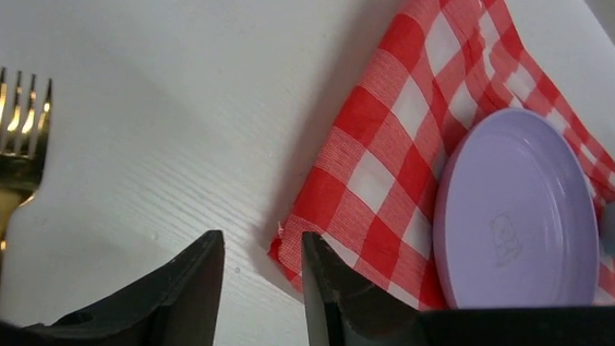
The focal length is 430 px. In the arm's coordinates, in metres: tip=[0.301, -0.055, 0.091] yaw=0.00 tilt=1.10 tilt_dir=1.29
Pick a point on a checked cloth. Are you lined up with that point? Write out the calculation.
Checked cloth: pixel (392, 144)
Spot straight below the gripper: (195, 244)
Gap right in the picture ≈ 0.112 m
Gap up in the picture ≈ 0.060 m
Picture right, in the arm's axes = (cos(yaw), sin(yaw)) = (cos(0.00), sin(0.00)) = (1.000, 0.000)
Picture up, in the arm's axes = (-sin(yaw), cos(yaw)) = (0.000, 1.000)
Move = gap right * picture right + gap up * picture up = 0.112 * (1.000, 0.000) + 0.060 * (0.000, 1.000) = (0.112, 0.060) m
New position = tip + move = (0.301, -0.055) + (0.112, 0.060) = (0.413, 0.005) m
Length of the move = sqrt(0.112^2 + 0.060^2) = 0.127 m
Lined up (within 0.02 m)? 0.127 >= 0.02, so no
